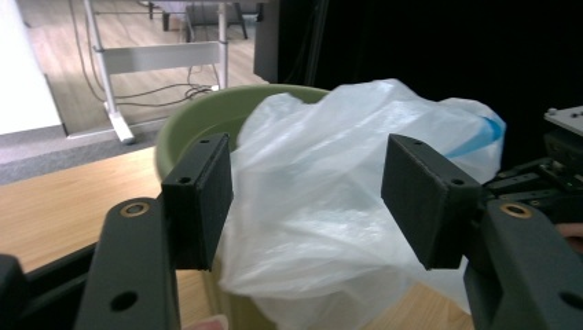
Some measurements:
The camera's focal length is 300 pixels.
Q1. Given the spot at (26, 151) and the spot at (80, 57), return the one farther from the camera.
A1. The spot at (80, 57).

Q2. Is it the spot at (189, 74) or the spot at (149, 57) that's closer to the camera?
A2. The spot at (149, 57).

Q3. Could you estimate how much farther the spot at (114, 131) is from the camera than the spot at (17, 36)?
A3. 0.36 meters.

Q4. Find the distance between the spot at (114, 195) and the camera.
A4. 0.43 meters.

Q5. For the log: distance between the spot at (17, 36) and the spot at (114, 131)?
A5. 0.55 meters.

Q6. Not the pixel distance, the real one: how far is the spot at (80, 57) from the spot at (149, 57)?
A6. 1.07 meters.

